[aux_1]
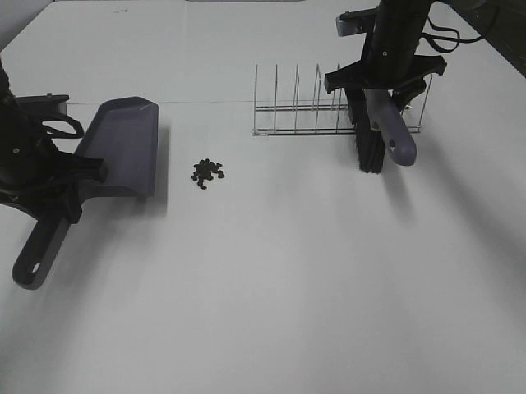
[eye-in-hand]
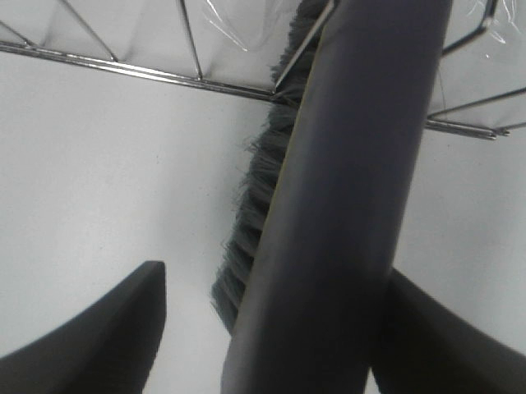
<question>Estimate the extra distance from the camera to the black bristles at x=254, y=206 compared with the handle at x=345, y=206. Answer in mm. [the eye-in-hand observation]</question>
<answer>97 millimeters</answer>
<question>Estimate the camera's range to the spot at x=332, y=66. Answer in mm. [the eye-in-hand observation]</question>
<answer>109 millimeters</answer>
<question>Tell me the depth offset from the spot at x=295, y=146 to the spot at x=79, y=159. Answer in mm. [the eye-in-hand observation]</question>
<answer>78 millimeters</answer>
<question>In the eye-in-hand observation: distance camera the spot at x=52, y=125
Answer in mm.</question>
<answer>189 millimeters</answer>
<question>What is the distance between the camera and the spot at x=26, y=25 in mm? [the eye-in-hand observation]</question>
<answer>183 millimeters</answer>
